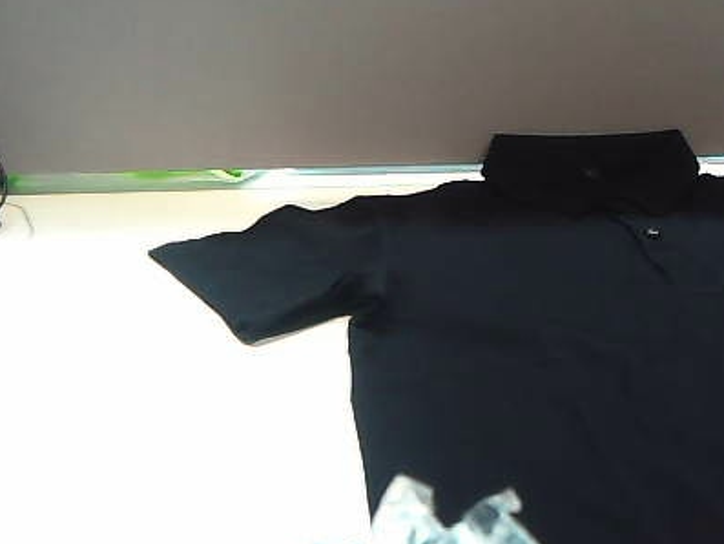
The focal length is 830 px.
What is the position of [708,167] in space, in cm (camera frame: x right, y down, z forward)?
(34.6, -10.5, 80.5)

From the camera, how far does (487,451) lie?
0.406m

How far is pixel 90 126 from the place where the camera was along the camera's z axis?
2.424 ft

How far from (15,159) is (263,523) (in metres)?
0.507

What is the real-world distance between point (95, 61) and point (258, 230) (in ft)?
0.673

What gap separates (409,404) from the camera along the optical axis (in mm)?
446

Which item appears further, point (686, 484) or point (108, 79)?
point (108, 79)

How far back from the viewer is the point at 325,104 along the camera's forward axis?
740mm

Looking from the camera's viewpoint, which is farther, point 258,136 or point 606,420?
point 258,136

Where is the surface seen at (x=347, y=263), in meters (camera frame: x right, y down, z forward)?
(-0.011, -0.006, 0.615)

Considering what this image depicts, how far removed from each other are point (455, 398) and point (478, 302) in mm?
120

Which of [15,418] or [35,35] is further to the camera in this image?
[35,35]

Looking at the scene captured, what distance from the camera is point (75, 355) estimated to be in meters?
0.505

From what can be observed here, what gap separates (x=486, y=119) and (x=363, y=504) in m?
0.462

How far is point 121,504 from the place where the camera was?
1.257 feet

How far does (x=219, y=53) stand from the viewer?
0.714 metres

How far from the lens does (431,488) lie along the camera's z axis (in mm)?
381

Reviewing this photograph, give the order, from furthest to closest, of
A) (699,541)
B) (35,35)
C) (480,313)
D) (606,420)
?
(35,35), (480,313), (606,420), (699,541)

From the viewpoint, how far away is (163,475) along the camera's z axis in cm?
40.1

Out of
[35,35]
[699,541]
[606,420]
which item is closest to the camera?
[699,541]

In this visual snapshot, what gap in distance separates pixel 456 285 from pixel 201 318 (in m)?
0.174

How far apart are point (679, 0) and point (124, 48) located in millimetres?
481

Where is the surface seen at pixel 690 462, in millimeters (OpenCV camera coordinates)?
(158, 92, 393)
